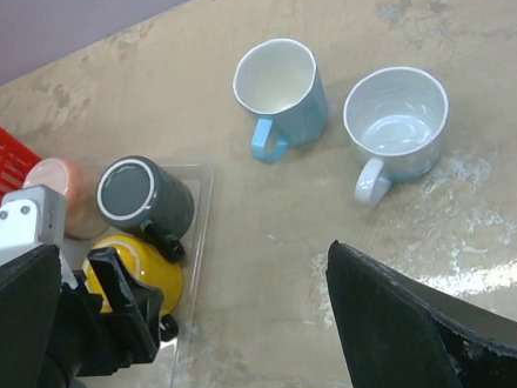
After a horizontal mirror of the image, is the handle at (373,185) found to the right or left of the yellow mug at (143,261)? left
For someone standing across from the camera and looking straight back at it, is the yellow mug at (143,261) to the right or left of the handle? right
